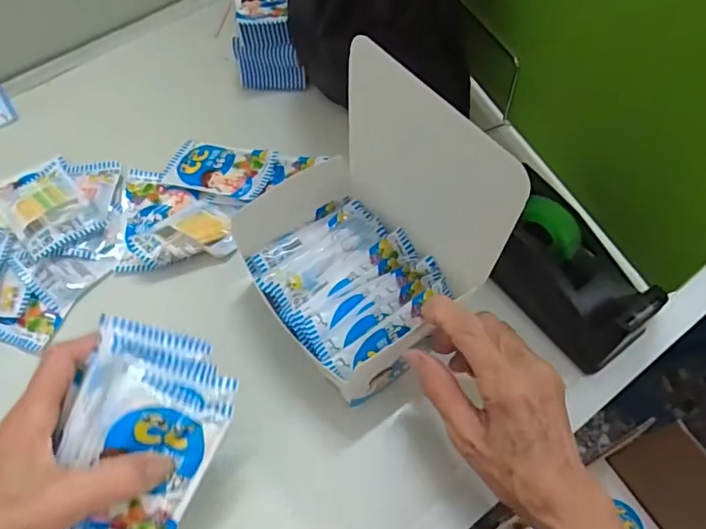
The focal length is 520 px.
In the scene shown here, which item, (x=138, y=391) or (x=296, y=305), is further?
(x=296, y=305)

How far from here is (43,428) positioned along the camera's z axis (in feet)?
0.928

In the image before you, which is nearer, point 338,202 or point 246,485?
point 246,485

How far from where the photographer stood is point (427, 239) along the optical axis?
0.379m

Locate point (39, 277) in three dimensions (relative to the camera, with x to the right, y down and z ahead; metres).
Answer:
(-0.262, 0.010, 0.434)

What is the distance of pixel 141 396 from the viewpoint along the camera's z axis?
286 millimetres

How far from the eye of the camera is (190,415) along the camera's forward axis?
295 mm

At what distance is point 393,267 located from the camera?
0.390m

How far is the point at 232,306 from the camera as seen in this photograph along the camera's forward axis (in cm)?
43.1

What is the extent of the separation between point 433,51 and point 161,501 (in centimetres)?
36.9

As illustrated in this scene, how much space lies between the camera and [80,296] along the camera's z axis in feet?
1.442

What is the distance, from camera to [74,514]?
26.2 centimetres

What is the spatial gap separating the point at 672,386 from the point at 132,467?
3.574ft

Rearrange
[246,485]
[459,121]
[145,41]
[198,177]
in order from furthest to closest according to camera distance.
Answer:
[145,41] > [198,177] > [246,485] > [459,121]

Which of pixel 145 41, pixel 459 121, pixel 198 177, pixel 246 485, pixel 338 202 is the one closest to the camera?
pixel 459 121

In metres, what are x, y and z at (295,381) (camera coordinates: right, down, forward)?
(-0.043, 0.088, 0.390)

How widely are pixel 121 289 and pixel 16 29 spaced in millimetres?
423

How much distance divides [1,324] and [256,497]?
0.847ft

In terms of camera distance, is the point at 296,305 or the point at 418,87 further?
the point at 296,305

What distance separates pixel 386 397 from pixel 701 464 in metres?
0.382

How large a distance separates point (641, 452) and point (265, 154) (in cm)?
55.0

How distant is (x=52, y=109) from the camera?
1.860 feet

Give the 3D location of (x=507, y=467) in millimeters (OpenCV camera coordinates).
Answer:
(84, 110, 282)
